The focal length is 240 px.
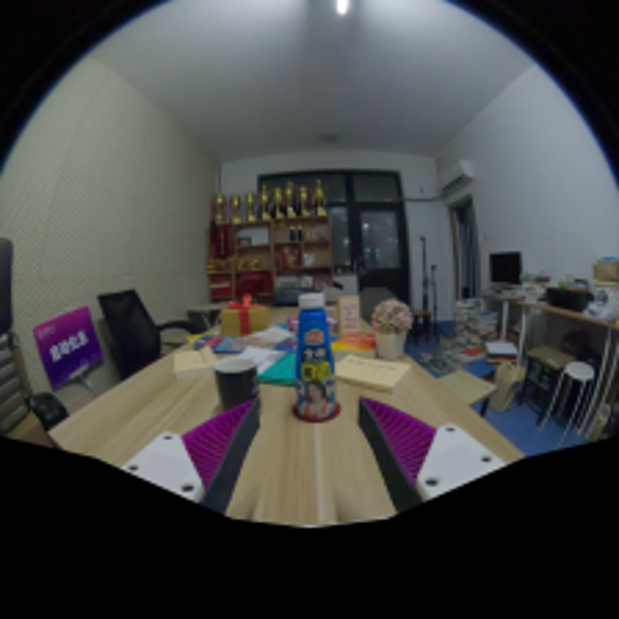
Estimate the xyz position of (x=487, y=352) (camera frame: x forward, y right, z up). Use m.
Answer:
(1.486, 1.382, -0.346)

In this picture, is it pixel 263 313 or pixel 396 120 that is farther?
pixel 396 120

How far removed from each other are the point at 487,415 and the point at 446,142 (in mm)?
3620

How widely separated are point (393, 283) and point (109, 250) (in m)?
3.636

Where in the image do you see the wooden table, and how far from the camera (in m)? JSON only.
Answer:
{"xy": [305, 471], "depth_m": 0.266}

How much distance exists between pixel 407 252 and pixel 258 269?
7.401 ft

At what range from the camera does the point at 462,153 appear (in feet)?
7.406

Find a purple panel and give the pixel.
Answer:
[73, 346]

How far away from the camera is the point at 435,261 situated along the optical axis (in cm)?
347.9

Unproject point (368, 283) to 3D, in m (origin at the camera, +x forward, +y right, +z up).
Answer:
(3.579, 0.876, 0.377)

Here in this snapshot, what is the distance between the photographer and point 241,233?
3.259m

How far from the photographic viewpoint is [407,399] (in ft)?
1.402

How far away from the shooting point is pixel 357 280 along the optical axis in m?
3.556

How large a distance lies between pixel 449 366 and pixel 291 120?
10.506ft

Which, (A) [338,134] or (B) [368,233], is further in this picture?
(B) [368,233]

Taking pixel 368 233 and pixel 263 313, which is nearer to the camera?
pixel 263 313

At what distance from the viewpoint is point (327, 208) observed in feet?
11.252

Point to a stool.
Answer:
(578, 371)

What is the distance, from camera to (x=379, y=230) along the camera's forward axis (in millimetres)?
3474

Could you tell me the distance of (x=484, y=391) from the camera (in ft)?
2.776
